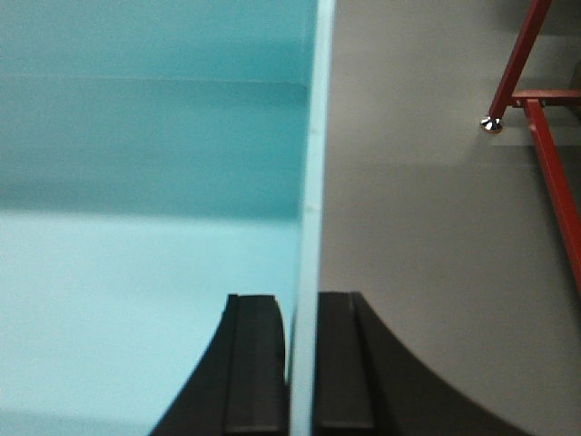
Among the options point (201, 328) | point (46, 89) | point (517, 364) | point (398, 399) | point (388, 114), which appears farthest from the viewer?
point (388, 114)

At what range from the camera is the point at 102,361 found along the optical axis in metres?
0.18

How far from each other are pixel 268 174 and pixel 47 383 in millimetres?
129

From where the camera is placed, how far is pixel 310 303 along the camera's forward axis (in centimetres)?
10.1

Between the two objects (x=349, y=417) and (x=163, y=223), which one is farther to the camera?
(x=163, y=223)

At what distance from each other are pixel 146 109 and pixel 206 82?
3.3 centimetres

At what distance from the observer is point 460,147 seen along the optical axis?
1.62 meters

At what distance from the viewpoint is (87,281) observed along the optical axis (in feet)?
0.65

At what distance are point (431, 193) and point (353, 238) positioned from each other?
0.31m

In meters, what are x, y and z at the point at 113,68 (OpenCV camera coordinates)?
(-0.087, -0.067, 0.224)

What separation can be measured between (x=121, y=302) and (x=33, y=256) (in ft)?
0.17

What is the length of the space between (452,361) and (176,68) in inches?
47.29

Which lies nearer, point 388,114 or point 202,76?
point 202,76

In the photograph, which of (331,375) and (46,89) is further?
(46,89)

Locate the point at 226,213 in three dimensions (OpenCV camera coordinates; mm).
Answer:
(-29, 5, 204)

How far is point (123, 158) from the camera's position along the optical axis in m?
0.21

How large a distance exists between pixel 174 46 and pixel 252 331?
0.545 feet

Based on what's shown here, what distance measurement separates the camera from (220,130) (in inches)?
8.51

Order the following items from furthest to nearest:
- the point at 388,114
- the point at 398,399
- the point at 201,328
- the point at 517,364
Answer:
the point at 388,114, the point at 517,364, the point at 201,328, the point at 398,399

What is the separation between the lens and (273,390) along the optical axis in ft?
0.27

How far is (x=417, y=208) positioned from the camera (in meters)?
1.47

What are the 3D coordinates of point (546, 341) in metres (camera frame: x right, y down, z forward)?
(0.687, 0.371, 1.215)

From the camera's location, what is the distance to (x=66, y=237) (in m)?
0.21
